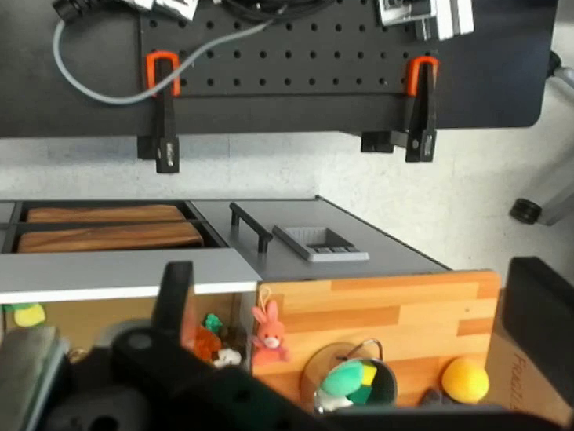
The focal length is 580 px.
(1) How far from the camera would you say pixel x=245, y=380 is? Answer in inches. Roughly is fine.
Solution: 4 in
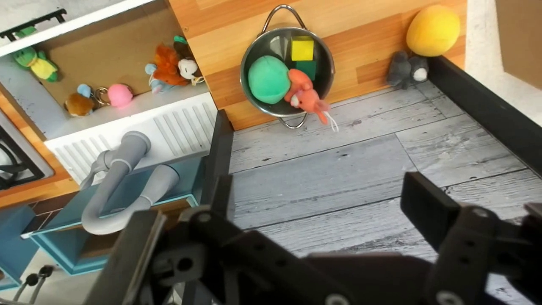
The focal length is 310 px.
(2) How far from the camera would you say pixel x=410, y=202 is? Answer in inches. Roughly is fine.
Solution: 6 in
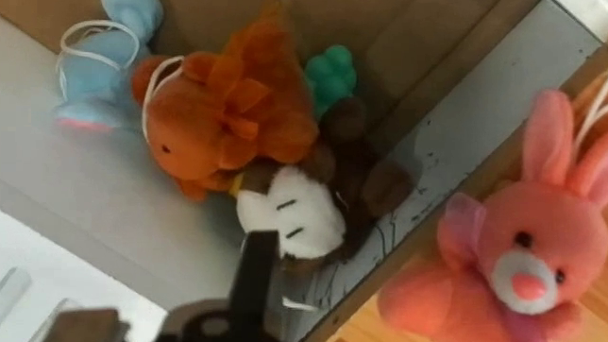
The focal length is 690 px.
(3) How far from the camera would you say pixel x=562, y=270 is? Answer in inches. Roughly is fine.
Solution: 6 in
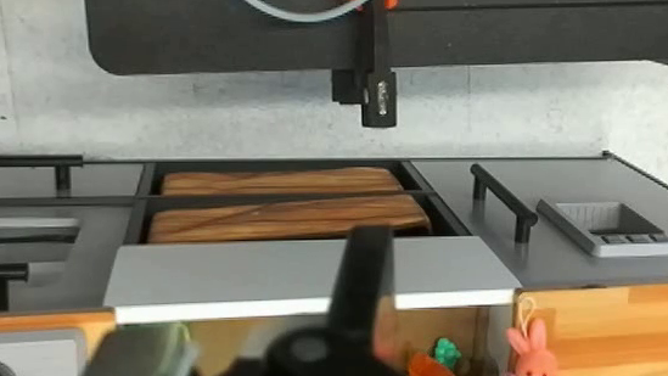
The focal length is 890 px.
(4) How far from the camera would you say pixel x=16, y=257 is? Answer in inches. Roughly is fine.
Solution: 37 in
